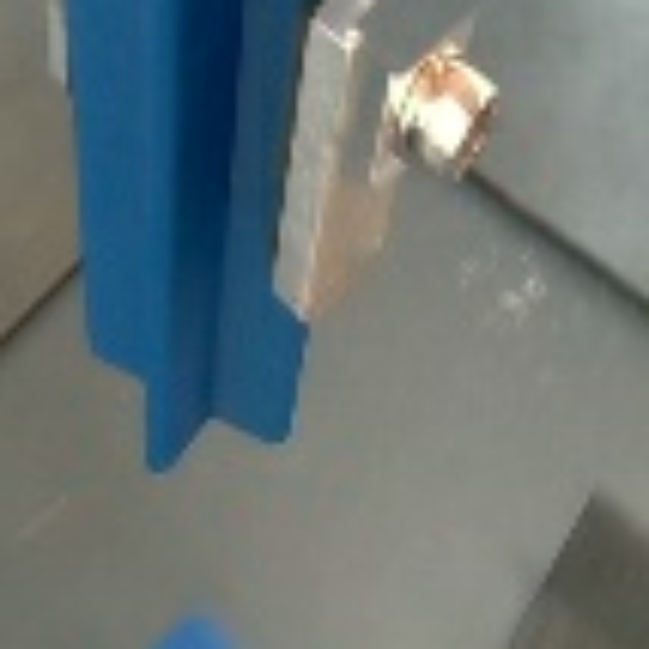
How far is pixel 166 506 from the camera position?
0.432 metres

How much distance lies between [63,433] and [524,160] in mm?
276

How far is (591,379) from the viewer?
0.510 metres

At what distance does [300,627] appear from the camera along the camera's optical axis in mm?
416

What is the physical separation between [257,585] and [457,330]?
0.156 meters

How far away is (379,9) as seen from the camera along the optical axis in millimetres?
107

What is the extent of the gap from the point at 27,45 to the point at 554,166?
286mm

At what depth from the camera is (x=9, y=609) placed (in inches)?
15.53

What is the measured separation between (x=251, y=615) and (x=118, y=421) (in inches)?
3.80

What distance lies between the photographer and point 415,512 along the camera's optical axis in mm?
454

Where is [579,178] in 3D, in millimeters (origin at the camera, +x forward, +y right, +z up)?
(540, 132, 58)

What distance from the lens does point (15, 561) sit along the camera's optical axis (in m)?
0.406

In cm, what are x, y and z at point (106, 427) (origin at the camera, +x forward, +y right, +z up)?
(44.7, -10.5, -3.7)

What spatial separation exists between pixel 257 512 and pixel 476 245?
0.590ft

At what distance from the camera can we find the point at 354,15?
0.107 m

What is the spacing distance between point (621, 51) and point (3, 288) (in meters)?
0.334

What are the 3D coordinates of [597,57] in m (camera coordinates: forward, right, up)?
(0.536, 0.141, 0.106)

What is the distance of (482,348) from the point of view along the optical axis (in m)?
0.508
